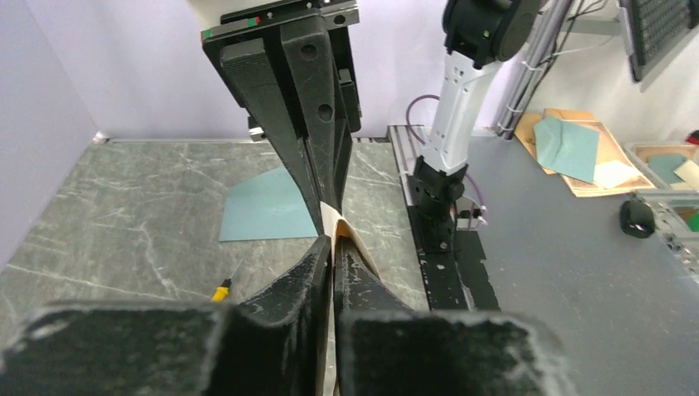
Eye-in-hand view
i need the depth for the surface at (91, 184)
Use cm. About 73.0 cm.
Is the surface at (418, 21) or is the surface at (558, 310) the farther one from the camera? The surface at (418, 21).
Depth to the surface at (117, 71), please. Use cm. About 75.7 cm.
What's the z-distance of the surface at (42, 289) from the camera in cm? About 56.9 cm.
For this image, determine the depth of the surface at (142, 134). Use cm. About 87.5 cm.
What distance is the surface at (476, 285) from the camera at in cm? About 61.2 cm.
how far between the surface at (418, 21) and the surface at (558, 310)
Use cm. About 60.6 cm.
